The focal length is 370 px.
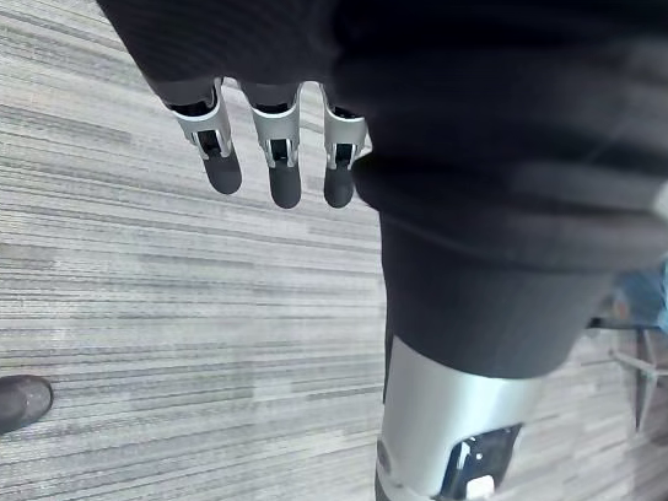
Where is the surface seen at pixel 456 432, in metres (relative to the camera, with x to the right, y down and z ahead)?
(0.025, 0.037, 0.075)

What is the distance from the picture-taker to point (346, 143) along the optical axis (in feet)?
0.431

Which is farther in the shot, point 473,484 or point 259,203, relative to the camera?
point 259,203

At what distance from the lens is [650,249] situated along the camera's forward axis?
5.8cm

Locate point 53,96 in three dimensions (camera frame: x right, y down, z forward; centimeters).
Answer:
(-38.2, -21.1, 53.2)

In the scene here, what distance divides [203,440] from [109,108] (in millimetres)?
510

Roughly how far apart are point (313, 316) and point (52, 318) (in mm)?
378

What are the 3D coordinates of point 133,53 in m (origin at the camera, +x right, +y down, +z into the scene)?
(-0.040, -0.040, 0.078)

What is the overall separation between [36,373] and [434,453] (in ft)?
1.889

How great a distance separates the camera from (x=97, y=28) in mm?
571

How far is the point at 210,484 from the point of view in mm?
566

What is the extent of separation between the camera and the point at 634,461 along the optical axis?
1269mm

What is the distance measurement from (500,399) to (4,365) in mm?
596

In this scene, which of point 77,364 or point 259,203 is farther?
point 259,203

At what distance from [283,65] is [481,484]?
0.332 feet

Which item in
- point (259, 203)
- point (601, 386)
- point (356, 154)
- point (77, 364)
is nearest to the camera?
point (356, 154)

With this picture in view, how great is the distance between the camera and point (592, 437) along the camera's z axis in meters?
1.150

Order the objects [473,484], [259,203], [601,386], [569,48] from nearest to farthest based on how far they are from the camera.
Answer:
[569,48], [473,484], [259,203], [601,386]

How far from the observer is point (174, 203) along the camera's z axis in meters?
0.593

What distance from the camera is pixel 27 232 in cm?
49.9

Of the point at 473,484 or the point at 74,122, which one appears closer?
the point at 473,484

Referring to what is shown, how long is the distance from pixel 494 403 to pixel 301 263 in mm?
627

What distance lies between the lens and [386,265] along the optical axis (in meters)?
0.074
